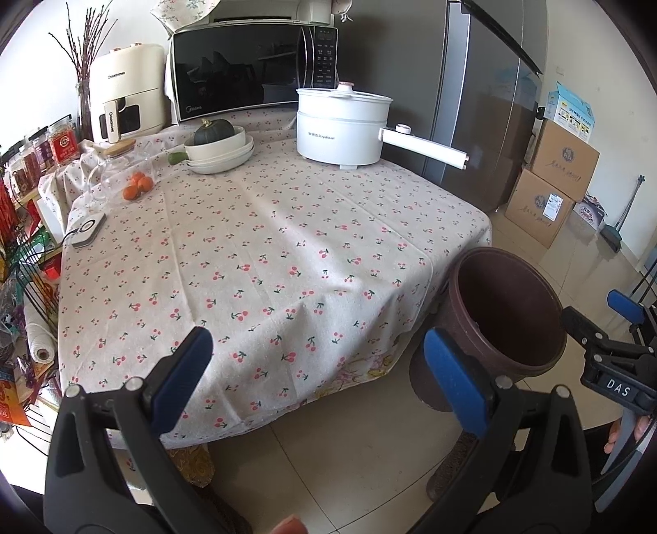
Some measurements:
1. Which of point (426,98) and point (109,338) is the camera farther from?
Point (426,98) is more distant.
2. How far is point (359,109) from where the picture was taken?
It's 46.0 cm away.
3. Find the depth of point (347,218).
It's about 38.8 cm away.
